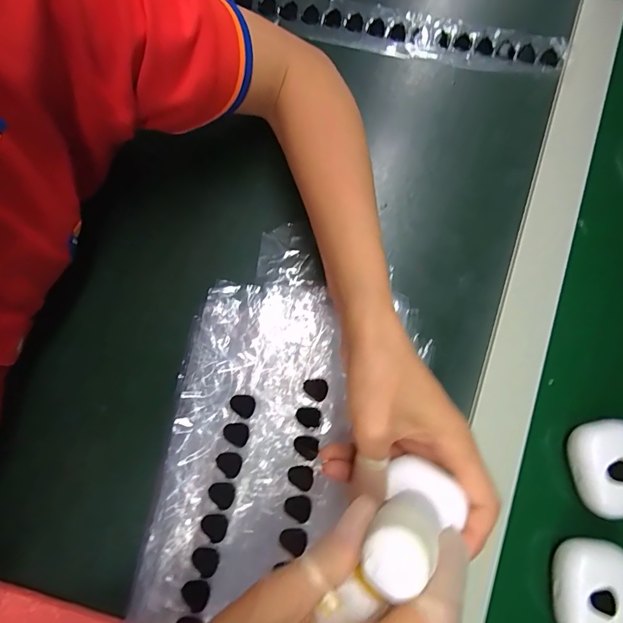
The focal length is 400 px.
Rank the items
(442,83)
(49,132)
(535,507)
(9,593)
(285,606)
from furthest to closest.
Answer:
(442,83) → (535,507) → (9,593) → (49,132) → (285,606)

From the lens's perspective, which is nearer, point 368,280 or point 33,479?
point 368,280

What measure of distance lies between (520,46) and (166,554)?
1.599ft

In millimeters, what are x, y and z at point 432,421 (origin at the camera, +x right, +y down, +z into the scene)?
(60, 54, 199)

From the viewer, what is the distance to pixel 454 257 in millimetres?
316

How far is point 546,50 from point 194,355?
402mm

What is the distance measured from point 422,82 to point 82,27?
270 millimetres

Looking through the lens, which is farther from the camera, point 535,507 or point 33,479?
point 535,507

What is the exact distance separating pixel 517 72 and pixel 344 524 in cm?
39.0

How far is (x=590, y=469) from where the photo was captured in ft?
0.887

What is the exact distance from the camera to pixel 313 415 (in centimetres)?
27.4

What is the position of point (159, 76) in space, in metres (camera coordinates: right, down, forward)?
(-0.079, -0.123, 0.211)

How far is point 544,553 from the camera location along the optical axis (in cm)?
29.0

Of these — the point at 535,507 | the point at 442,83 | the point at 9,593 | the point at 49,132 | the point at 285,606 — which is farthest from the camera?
the point at 442,83

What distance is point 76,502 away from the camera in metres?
0.270

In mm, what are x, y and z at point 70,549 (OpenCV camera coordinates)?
(-159, 157, 266)

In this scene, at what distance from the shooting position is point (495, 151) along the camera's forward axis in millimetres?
330

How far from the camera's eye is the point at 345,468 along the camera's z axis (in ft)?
0.728

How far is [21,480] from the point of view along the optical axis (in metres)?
0.268

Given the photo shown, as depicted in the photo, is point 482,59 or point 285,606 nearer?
point 285,606

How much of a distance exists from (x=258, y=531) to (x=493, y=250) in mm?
261

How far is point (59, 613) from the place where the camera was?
24.6cm

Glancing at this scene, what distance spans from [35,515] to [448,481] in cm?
26.5
